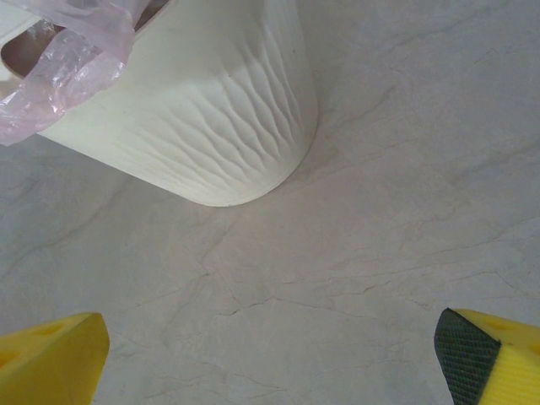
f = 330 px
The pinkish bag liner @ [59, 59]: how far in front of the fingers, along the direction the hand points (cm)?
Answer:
approx. 8.3 cm
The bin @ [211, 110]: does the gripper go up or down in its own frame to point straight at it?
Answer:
up
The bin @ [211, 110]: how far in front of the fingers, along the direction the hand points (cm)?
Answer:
approx. 14.7 cm
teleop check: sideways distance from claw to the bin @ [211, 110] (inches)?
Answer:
left: 1.5 in
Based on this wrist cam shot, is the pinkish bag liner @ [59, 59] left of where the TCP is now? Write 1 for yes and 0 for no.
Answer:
1
